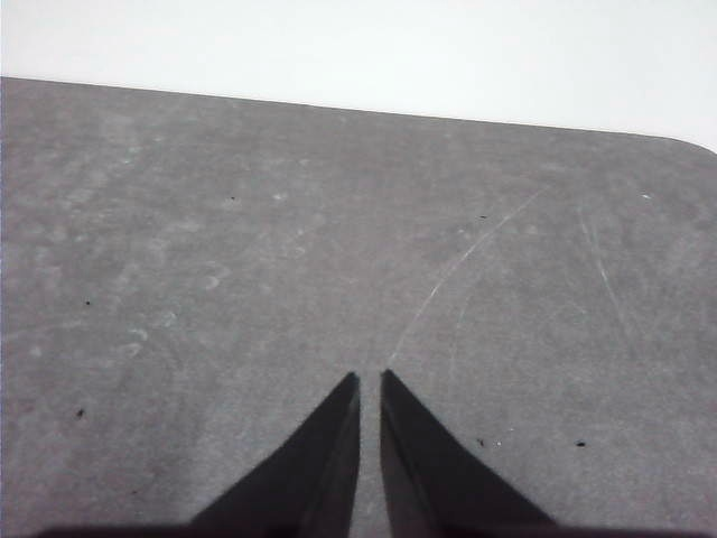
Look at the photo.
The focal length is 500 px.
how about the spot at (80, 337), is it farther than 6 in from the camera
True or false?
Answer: True.
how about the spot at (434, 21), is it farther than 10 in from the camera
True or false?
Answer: True.
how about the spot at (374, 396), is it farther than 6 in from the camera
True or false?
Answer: True.
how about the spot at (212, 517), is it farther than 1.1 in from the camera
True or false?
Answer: True.
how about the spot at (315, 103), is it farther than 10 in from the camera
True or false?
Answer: True.
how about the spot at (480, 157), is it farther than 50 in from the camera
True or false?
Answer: False.
